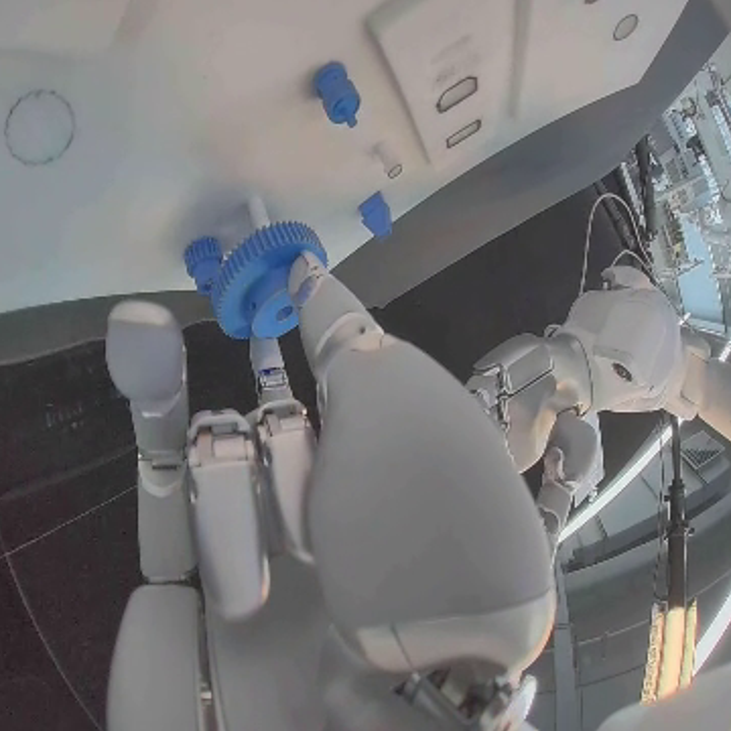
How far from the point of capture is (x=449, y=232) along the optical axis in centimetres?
38.4

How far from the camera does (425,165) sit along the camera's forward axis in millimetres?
185

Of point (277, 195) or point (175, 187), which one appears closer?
point (175, 187)

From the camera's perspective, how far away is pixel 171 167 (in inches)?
3.24

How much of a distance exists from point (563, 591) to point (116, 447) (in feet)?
10.127

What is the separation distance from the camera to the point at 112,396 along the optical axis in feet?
1.563

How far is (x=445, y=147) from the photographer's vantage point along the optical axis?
6.14 inches

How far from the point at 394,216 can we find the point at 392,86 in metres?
0.142

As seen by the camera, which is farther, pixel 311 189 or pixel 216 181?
pixel 311 189

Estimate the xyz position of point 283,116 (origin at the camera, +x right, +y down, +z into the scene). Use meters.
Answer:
(-0.033, -0.085, 0.095)

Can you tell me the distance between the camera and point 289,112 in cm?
9.5

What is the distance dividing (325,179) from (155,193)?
0.096 meters

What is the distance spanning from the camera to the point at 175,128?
7.0 centimetres

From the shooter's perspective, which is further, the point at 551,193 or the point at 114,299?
the point at 551,193

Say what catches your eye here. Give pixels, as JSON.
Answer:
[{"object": "board", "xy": [133, 78]}]

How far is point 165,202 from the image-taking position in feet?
0.309

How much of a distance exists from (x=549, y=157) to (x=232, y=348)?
0.834 meters

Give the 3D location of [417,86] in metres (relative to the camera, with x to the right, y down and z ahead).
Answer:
(0.025, -0.103, 0.101)
